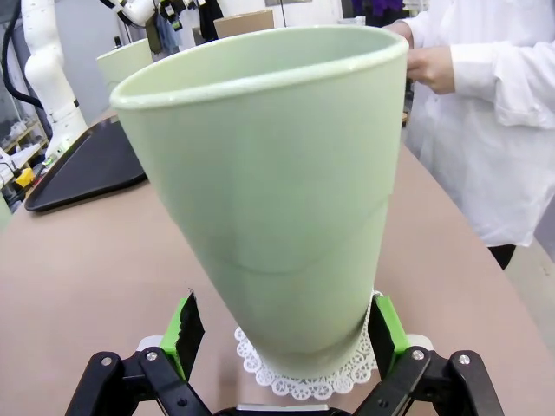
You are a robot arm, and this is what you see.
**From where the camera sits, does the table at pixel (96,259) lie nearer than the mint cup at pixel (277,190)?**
No

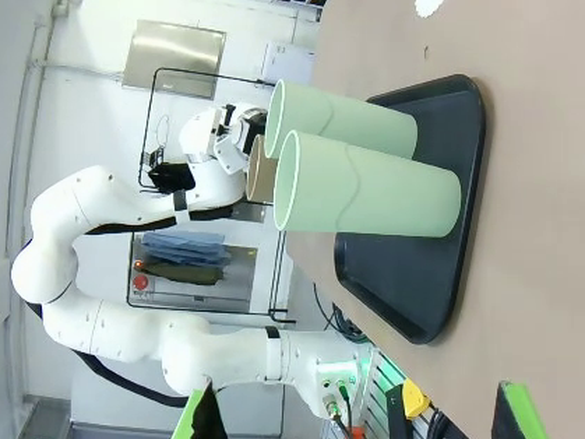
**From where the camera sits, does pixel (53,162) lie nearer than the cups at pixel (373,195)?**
No

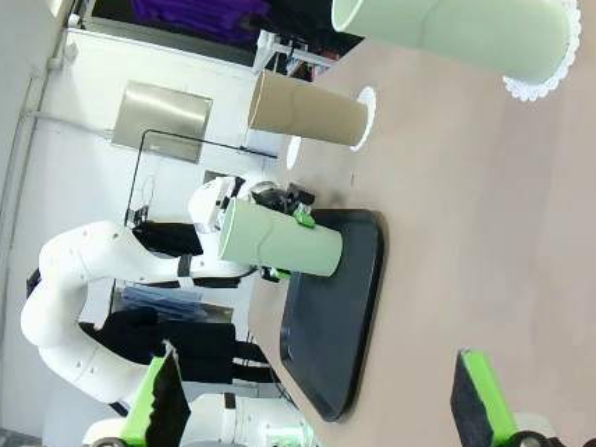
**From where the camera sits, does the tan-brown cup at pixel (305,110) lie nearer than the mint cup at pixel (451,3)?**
No

